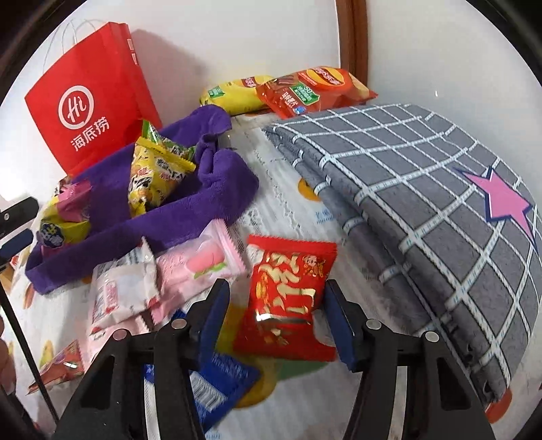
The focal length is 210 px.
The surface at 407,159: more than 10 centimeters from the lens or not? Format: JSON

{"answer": true}

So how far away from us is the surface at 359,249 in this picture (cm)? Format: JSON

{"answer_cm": 13.2}

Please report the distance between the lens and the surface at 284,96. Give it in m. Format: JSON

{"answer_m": 0.252}

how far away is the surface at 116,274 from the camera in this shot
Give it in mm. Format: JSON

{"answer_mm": 108}

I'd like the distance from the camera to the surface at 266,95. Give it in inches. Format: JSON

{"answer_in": 10.9}

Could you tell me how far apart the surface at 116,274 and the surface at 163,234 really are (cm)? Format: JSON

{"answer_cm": 5.0}

